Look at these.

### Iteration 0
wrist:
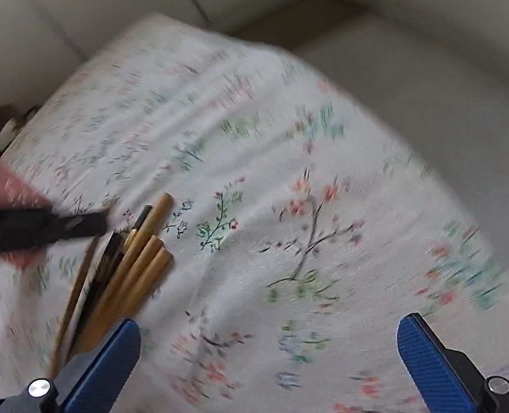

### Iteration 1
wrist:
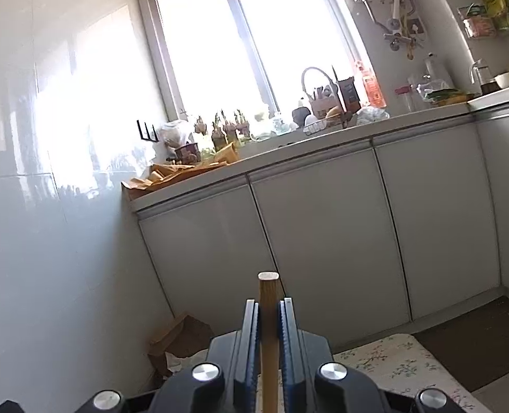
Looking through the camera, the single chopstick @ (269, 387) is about 4.7 inches away.
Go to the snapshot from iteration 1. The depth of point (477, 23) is 37.4 inches.
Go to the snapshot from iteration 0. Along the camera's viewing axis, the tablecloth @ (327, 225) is 6.5 inches out.
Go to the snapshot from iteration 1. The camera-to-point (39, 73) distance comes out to 26.1 inches.
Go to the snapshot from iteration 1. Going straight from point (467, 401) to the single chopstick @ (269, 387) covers 16.8 inches.
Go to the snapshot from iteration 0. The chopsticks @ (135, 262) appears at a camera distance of 8.3 inches.
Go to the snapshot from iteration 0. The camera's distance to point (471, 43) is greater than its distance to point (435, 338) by 17.2 inches.
